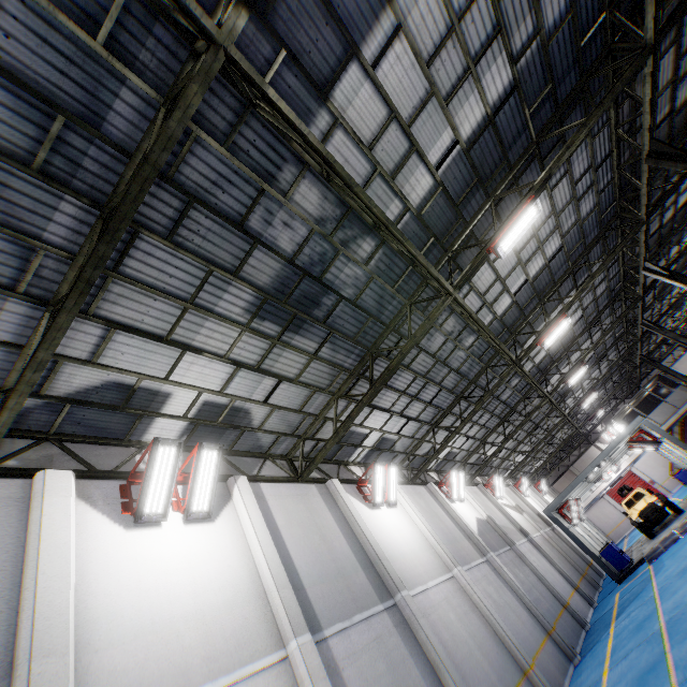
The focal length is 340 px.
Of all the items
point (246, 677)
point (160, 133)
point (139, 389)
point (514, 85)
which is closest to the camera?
point (160, 133)

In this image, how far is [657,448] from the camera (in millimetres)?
24109

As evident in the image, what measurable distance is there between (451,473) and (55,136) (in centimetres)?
1959

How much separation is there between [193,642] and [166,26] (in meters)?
9.36

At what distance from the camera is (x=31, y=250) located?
17.5 ft

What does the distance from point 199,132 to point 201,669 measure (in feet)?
28.0

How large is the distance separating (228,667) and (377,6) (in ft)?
37.6

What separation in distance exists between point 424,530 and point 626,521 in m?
40.7

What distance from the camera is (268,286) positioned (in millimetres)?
7875

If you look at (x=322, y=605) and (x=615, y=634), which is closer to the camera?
(x=322, y=605)

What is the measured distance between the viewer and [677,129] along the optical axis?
538 inches

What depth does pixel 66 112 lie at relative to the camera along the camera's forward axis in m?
4.68

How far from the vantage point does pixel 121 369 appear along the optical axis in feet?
23.2

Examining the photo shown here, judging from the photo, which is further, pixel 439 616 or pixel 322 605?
pixel 439 616

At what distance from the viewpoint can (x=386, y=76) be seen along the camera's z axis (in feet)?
22.0

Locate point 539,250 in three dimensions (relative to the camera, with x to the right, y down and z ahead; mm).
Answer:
(7530, -3569, 13203)

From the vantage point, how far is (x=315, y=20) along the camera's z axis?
562cm

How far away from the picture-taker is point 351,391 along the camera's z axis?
38.8 ft

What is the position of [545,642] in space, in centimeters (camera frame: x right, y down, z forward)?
(736, 1088, 1250)

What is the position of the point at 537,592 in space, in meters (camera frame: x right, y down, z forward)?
(8.80, 11.29, 15.60)

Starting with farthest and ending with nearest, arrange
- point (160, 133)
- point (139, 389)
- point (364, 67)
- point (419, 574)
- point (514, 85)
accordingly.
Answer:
1. point (419, 574)
2. point (514, 85)
3. point (139, 389)
4. point (364, 67)
5. point (160, 133)

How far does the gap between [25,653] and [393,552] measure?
936cm

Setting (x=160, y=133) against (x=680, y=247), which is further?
(x=680, y=247)
